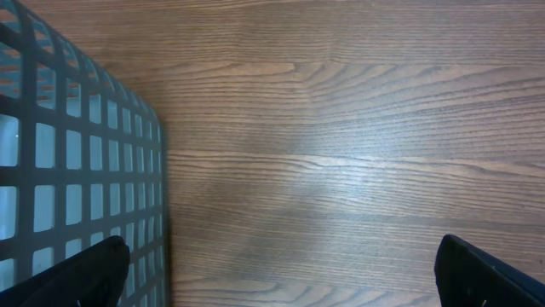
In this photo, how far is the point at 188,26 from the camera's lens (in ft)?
1.28

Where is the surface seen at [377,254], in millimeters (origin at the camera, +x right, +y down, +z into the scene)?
(128, 123, 339)

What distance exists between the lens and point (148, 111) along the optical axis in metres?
0.31

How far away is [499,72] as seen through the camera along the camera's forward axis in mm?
344

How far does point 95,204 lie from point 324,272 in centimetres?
26.4

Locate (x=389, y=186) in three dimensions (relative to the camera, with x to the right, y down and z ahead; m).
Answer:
(0.144, 0.040, 0.344)

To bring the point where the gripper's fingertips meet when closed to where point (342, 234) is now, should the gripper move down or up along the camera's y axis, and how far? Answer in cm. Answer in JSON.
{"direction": "down", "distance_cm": 6.7}

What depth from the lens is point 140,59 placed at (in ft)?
1.28

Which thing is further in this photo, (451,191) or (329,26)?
(329,26)

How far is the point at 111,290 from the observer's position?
0.281 feet

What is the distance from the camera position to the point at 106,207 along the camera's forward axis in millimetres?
216

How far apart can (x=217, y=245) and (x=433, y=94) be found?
0.34 meters

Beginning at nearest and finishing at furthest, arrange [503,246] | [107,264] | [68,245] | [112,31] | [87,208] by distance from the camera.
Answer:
[107,264]
[68,245]
[87,208]
[503,246]
[112,31]

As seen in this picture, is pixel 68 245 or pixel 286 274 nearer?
pixel 68 245

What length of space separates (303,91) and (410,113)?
0.457 feet

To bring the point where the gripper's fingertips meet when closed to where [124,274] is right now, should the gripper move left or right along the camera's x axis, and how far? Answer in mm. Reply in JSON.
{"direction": "left", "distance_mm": 50}

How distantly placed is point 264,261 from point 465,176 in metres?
0.27

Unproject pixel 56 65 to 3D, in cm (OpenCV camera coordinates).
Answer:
(-14.2, -5.8, 17.8)

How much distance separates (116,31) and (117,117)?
23.2cm

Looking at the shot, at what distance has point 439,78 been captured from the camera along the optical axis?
1.149ft

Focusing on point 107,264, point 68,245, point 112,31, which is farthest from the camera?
point 112,31

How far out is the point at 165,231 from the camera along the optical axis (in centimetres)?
34.4

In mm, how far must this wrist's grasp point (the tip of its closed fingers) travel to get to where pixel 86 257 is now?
55

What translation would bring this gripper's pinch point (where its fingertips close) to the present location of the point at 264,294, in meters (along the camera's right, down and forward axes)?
(-0.011, 0.143, 0.253)

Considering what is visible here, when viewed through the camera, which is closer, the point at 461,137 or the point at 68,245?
the point at 68,245

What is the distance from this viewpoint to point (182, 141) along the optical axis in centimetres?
37.5

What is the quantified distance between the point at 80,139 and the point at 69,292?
15.7 centimetres
